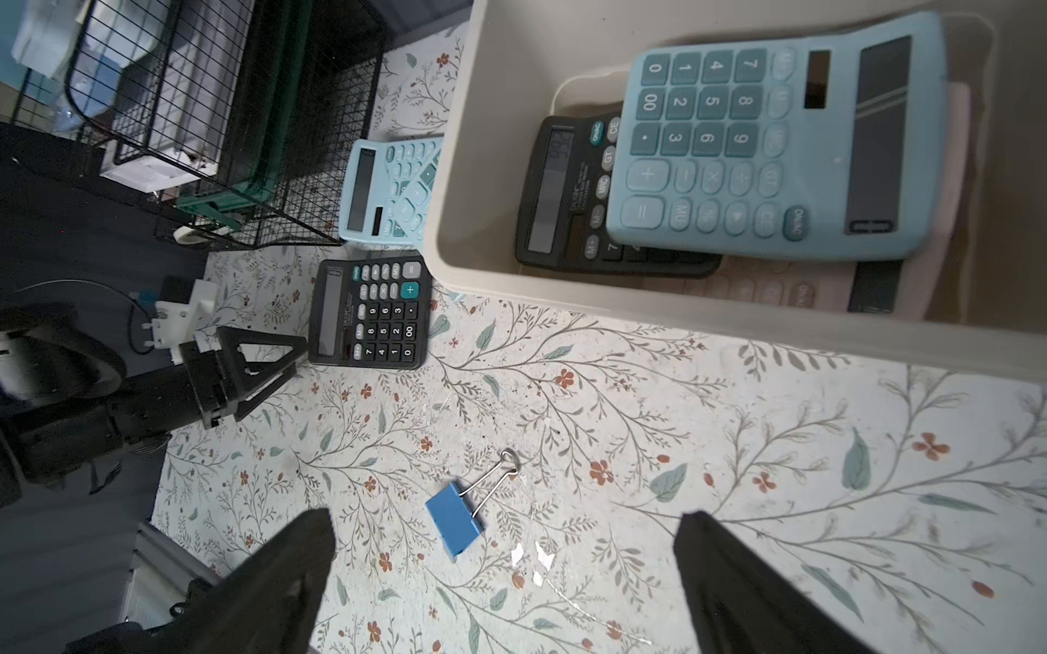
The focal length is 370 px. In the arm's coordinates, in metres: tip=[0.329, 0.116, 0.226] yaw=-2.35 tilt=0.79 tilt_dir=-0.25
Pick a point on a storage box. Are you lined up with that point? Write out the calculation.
Storage box: at (550, 53)
Where the gripper would land if lowered straight down: (638, 442)
Offset right in the picture ≈ -0.035 m
Offset up in the picture ≈ 0.276 m
Picture right, in the arm's axes = (cos(yaw), sin(yaw)) = (cos(-2.35), sin(-2.35)) = (-0.703, -0.711)
Picture up, in the arm's axes = (-sin(yaw), cos(yaw)) = (0.711, -0.703)
Move = offset right × picture right + offset up × picture up = -0.035 × (-0.703, -0.711) + 0.276 × (0.711, -0.703) = (0.221, -0.169) m
New position = tip + move = (0.329, 0.116) + (0.221, -0.169) = (0.550, -0.053) m
Distance to move = √(0.221² + (-0.169)²) = 0.278 m
Lined up (within 0.02 m)? 0.278 ≥ 0.02, so no
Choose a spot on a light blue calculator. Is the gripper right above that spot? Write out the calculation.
Light blue calculator: at (783, 141)
Where the gripper would land if lowered straight down: (638, 442)
Offset right in the picture ≈ 0.098 m
Offset up in the picture ≈ 0.160 m
Picture right, in the arm's axes = (cos(yaw), sin(yaw)) = (cos(-2.35), sin(-2.35)) = (-0.703, -0.711)
Picture up, in the arm's axes = (-sin(yaw), cos(yaw)) = (0.711, -0.703)
Move = offset right × picture right + offset up × picture up = 0.098 × (-0.703, -0.711) + 0.160 × (0.711, -0.703) = (0.045, -0.182) m
New position = tip + move = (0.329, 0.116) + (0.045, -0.182) = (0.374, -0.066) m
Distance to move = √(0.045² + (-0.182)²) = 0.187 m
Lined up (within 0.02 m)? 0.187 ≥ 0.02, so no
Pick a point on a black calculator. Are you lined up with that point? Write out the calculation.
Black calculator: at (368, 319)
Where the gripper would land if lowered straight down: (638, 442)
Offset right in the picture ≈ -0.288 m
Offset up in the picture ≈ 0.115 m
Picture right, in the arm's axes = (cos(yaw), sin(yaw)) = (cos(-2.35), sin(-2.35)) = (-0.703, -0.711)
Picture up, in the arm's axes = (-sin(yaw), cos(yaw)) = (0.711, -0.703)
Move = offset right × picture right + offset up × picture up = -0.288 × (-0.703, -0.711) + 0.115 × (0.711, -0.703) = (0.284, 0.124) m
New position = tip + move = (0.329, 0.116) + (0.284, 0.124) = (0.613, 0.240) m
Distance to move = √(0.284² + 0.124²) = 0.310 m
Lined up (within 0.02 m)? 0.310 ≥ 0.02, so no
